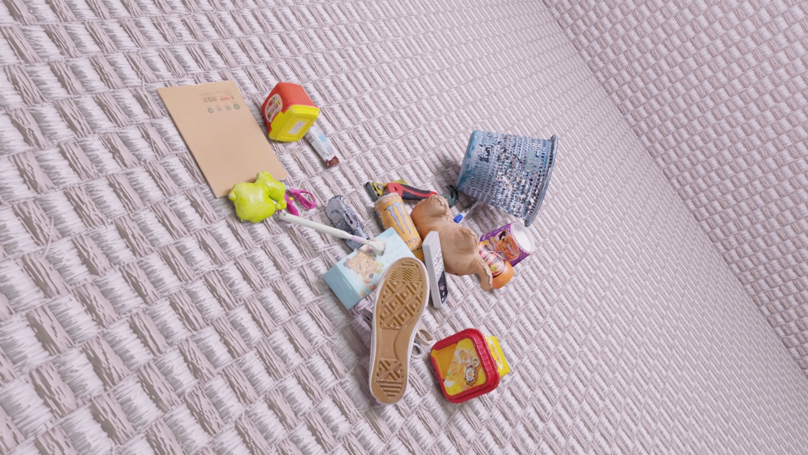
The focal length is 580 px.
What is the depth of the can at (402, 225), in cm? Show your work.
Opposite edges: (388, 193), (421, 260)
True size ≈ 14.7 cm
Size in the image = √((421 − 388)² + (260 − 193)²) = 75 px
Distance = focal length × true size ÷ size in the image = 580 × 14.7 ÷ 75 = 113.7 cm
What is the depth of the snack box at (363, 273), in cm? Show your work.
Opposite edges: (334, 293), (401, 239)
True size ≈ 15.3 cm
Size in the image = √((401 − 334)² + (293 − 239)²) = 86 px
Distance = focal length × true size ÷ size in the image = 580 × 15.3 ÷ 86 = 103.2 cm
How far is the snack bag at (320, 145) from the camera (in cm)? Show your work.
Opposite edges: (309, 128), (336, 164)
True size ≈ 8.6 cm
Size in the image = √((336 − 309)² + (164 − 128)²) = 45 px
Distance = focal length × true size ÷ size in the image = 580 × 8.6 ÷ 45 = 110.8 cm
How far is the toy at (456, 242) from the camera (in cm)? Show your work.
Opposite edges: (421, 200), (489, 291)
True size ≈ 22.7 cm
Size in the image = √((489 − 421)² + (291 − 200)²) = 114 px
Distance = focal length × true size ÷ size in the image = 580 × 22.7 ÷ 114 = 115.5 cm
